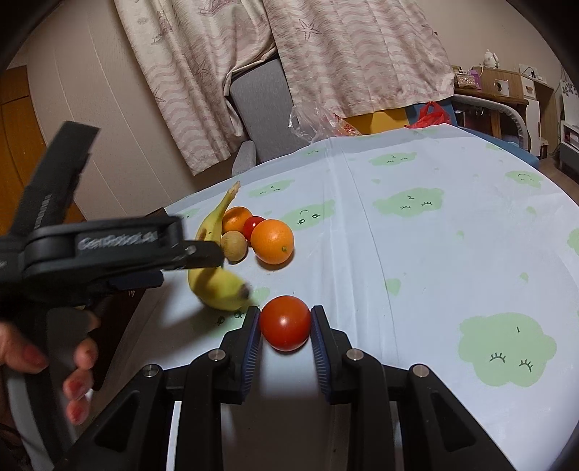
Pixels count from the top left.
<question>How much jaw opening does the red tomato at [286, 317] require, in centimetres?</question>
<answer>2.9 cm</answer>
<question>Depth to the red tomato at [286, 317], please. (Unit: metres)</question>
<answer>0.107 m</answer>
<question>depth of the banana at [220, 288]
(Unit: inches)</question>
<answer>5.6 in</answer>
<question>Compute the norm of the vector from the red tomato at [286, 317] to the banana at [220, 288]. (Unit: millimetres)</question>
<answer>57 mm</answer>
